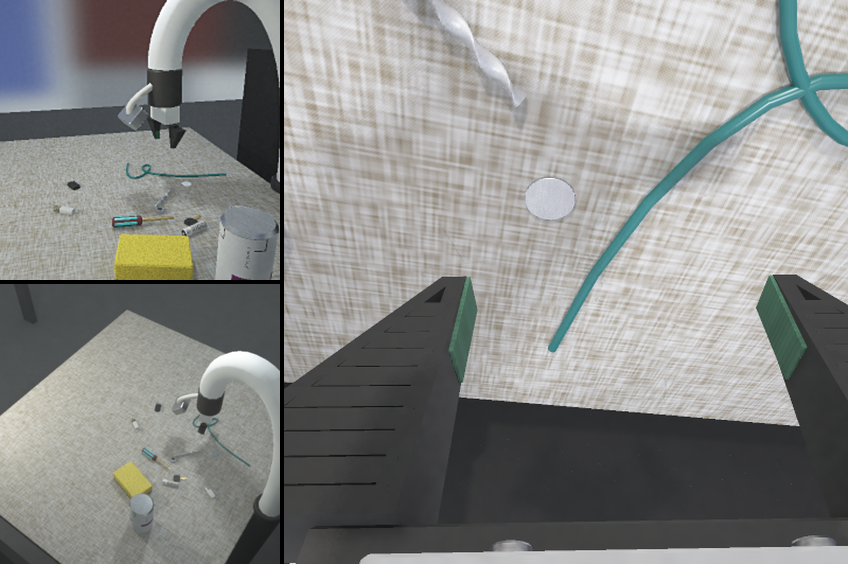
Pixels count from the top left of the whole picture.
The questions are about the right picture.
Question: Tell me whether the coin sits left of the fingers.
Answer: yes

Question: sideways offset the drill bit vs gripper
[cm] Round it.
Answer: The left/right displacement of the drill bit relative to the tool tip is 5 cm left.

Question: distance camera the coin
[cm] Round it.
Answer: The image puts the coin at a depth of 20 cm.

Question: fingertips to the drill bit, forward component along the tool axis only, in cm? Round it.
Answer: Ignoring sideways offset, the drill bit is ahead of the fingertips along the tool axis by 10 cm.

